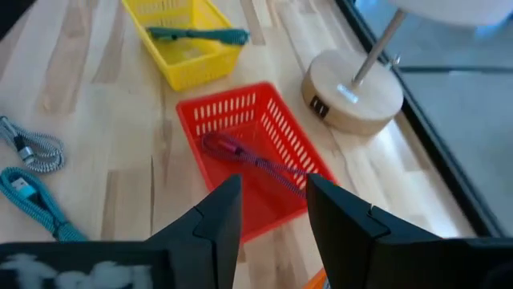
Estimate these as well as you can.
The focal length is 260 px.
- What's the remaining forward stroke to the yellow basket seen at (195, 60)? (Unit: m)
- 0.227 m
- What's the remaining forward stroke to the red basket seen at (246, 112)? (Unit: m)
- 0.213 m
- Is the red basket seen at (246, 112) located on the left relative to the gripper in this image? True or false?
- true
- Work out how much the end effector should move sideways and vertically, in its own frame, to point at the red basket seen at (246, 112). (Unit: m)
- left 0.022 m, then down 0.021 m
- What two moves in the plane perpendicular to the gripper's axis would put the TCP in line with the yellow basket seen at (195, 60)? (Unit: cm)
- left 8.2 cm, then up 3.9 cm
